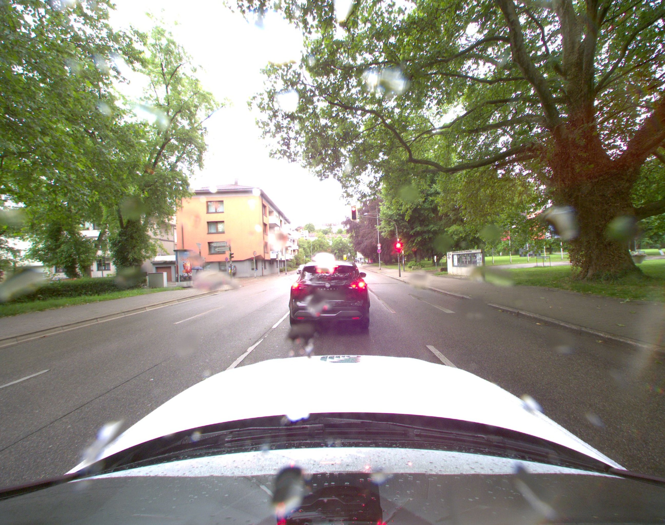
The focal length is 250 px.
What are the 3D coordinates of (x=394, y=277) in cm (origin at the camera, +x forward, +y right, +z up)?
(2302, 532, -148)

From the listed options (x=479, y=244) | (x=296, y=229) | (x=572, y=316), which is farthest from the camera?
(x=296, y=229)

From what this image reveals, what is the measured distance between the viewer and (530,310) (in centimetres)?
668

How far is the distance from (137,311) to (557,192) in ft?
54.3

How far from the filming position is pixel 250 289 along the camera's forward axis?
1756cm

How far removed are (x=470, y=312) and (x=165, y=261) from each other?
124ft

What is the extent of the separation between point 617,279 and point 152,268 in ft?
157

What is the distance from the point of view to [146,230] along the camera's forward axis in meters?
16.8

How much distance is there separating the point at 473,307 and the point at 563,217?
16.6 feet

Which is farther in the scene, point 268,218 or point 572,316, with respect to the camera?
point 268,218

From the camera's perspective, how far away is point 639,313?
18.2 feet

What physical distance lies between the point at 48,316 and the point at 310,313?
9.88 meters

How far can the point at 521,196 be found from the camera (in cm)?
2052

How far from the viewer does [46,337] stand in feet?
21.4

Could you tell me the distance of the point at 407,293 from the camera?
476 inches

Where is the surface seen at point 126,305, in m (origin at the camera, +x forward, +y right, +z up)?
(10.53, -8.90, -1.86)

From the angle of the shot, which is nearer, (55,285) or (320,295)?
(320,295)

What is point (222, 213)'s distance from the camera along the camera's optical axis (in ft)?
111

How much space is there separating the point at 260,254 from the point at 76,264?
17.8m

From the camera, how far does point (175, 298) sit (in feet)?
41.3

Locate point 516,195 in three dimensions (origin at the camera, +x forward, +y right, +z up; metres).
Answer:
(20.17, 14.54, 5.26)

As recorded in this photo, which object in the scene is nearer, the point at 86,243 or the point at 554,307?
the point at 554,307

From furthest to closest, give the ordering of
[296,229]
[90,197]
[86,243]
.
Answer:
[296,229] → [86,243] → [90,197]
